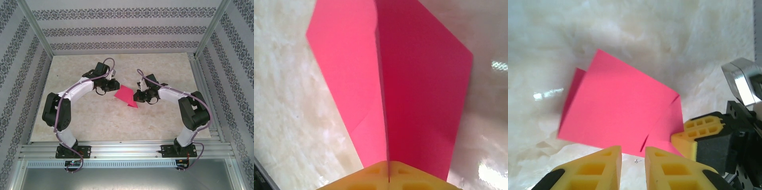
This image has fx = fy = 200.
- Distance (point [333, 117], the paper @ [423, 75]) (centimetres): 12.2
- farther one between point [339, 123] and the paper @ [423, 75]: point [339, 123]
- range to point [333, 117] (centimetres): 21.4
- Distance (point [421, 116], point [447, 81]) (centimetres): 3.0
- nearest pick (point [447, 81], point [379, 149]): point [447, 81]
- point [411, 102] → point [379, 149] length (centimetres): 5.8
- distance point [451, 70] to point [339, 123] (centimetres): 13.3
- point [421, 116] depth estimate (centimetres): 13.4
